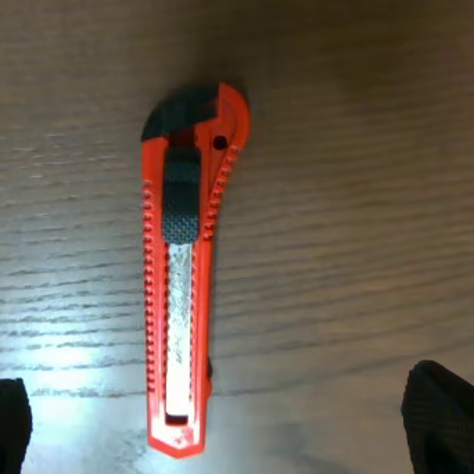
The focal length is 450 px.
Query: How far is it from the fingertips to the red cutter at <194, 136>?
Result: It measures 9.5 cm.
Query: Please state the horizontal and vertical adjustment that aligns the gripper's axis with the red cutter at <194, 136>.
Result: It's 0.2 cm left and 4.1 cm up in the gripper's frame.
